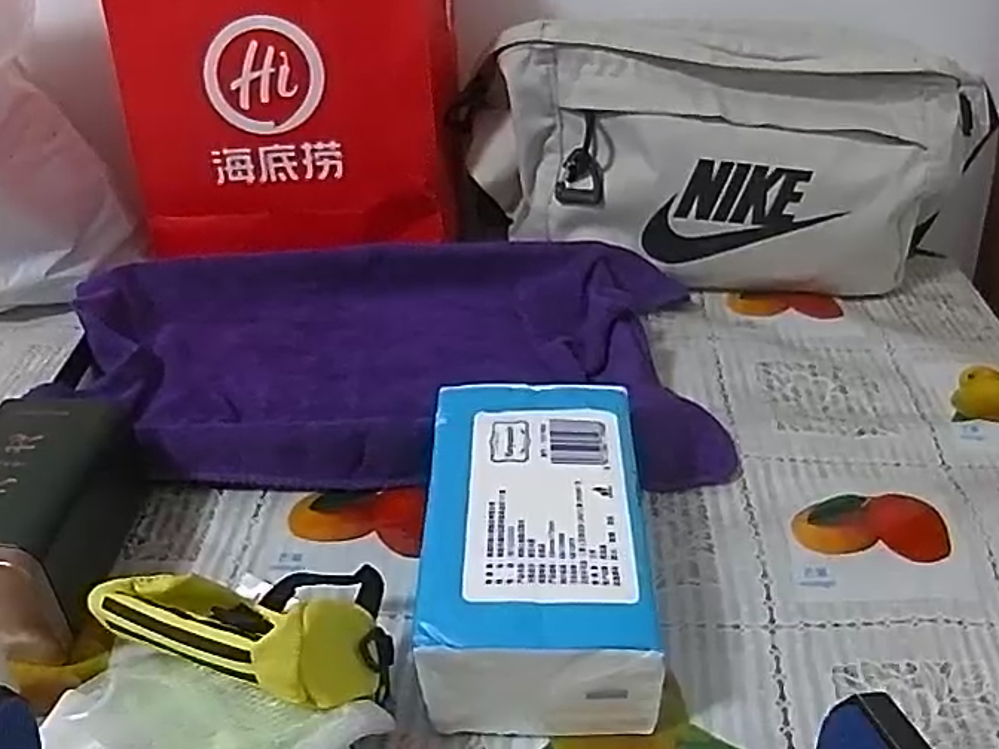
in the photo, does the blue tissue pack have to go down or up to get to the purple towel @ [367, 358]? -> Up.
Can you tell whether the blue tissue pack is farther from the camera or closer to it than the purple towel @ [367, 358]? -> Closer.
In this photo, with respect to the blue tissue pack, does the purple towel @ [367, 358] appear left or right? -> Left.
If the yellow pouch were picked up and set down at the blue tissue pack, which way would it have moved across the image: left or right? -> Right.
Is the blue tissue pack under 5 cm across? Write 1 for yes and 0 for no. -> 0
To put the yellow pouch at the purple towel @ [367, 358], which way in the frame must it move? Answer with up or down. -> Up.
